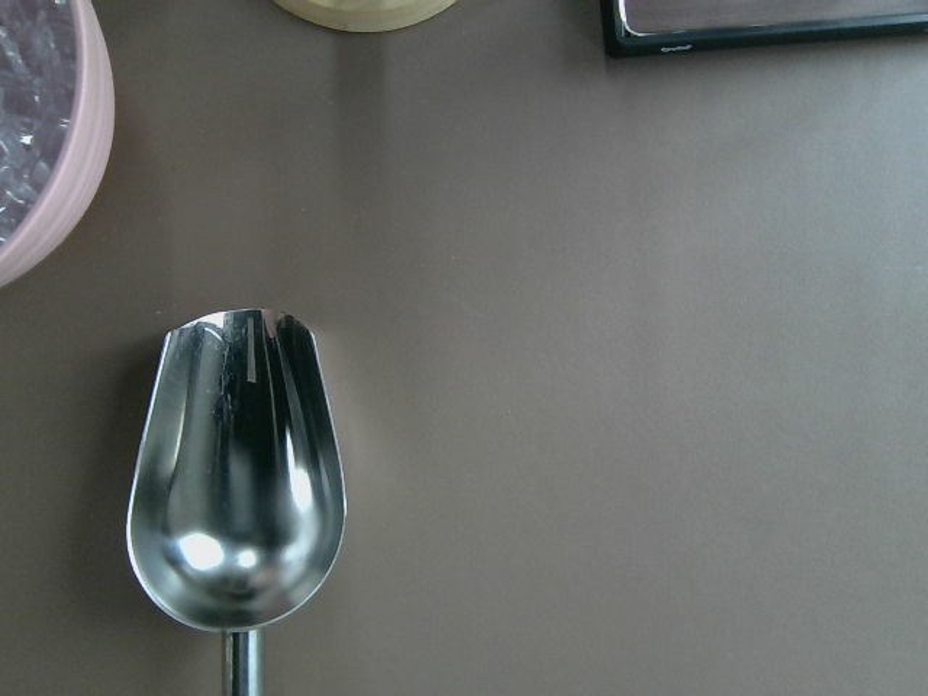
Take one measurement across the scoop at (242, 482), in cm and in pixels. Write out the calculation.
Actual size ≈ 14.9 cm
Opposite edges: (216, 632), (272, 312)
Size in pixels = √((272 - 216)² + (632 - 312)²) = 325 px
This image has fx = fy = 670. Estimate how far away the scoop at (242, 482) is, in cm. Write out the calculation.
Depth = focal length · actual size / size in pixels = 670 · 14.9 / 325 = 30.7 cm
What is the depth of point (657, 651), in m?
0.356
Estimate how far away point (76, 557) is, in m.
0.336
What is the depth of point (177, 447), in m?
0.314
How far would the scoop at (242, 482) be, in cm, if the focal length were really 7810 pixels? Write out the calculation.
Depth = focal length · actual size / size in pixels = 7810 · 14.9 / 325 = 358.1 cm
